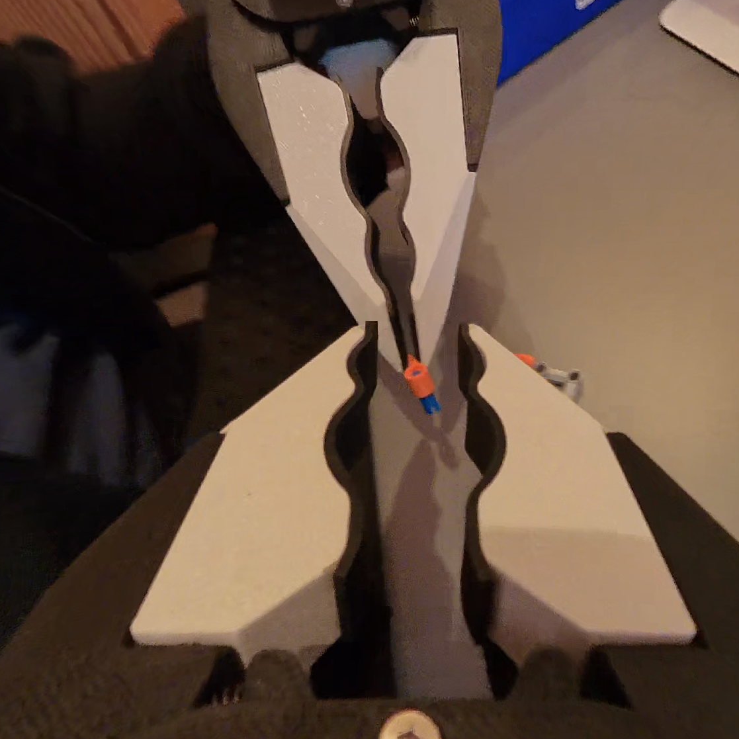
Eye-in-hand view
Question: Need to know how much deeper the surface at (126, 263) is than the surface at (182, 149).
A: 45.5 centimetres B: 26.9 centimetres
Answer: B

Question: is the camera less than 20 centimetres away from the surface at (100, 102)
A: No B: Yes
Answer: A

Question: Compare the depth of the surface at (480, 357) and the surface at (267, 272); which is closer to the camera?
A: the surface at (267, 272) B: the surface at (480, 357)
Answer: B

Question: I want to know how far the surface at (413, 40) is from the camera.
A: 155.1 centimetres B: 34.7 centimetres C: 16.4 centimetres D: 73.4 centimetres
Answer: C

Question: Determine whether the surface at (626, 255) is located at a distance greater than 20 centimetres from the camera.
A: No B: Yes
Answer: B

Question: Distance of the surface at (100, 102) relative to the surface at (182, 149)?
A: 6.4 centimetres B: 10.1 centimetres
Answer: A

